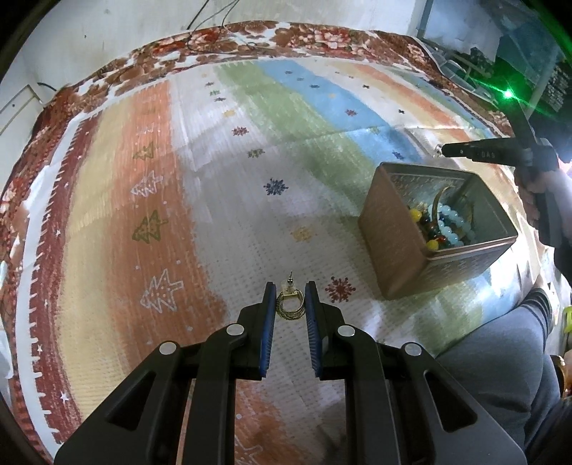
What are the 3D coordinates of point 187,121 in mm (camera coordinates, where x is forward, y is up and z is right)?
(277, 175, -156)

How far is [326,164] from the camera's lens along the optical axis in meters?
0.245

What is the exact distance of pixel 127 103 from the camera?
1.086ft

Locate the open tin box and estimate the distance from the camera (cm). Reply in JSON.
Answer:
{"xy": [397, 250], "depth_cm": 14.5}

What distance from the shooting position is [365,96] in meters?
0.373

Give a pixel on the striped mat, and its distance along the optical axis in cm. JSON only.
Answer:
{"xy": [215, 215], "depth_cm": 19.6}

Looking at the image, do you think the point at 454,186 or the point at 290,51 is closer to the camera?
the point at 454,186

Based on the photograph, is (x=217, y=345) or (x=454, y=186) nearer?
(x=217, y=345)

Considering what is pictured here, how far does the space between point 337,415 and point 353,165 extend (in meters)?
0.255

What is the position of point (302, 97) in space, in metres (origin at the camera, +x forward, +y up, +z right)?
(0.336, 0.247, 0.023)

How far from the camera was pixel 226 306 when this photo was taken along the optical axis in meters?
0.153

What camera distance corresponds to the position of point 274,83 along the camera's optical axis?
36.7 cm

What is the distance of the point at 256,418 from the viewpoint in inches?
4.32

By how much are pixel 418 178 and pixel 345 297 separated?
0.425 feet

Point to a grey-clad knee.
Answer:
[501, 358]

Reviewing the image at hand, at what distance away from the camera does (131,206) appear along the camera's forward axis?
0.635 feet

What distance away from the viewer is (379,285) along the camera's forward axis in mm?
170

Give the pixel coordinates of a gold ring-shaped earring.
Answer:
[290,304]

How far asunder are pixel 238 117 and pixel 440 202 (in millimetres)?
296

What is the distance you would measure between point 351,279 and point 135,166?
28.7 centimetres

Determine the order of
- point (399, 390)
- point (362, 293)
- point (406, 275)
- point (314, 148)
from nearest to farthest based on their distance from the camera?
1. point (399, 390)
2. point (406, 275)
3. point (362, 293)
4. point (314, 148)
